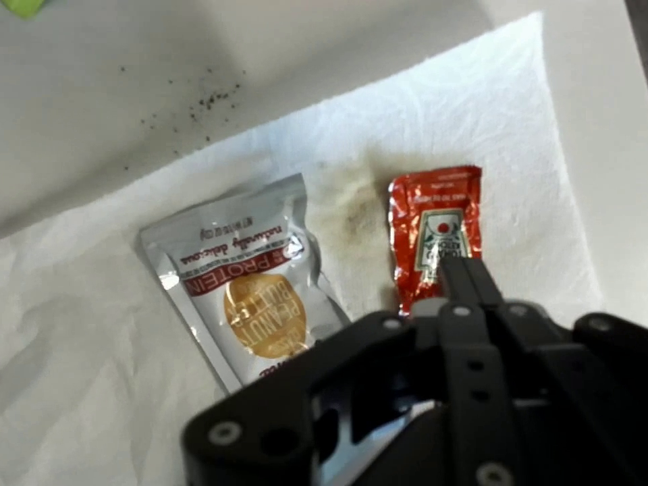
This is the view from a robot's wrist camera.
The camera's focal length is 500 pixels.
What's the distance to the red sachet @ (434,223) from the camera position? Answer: Approximately 0.204 meters.
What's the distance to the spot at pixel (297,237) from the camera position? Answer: Approximately 0.200 meters.
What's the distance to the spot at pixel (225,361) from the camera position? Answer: Approximately 0.219 meters.
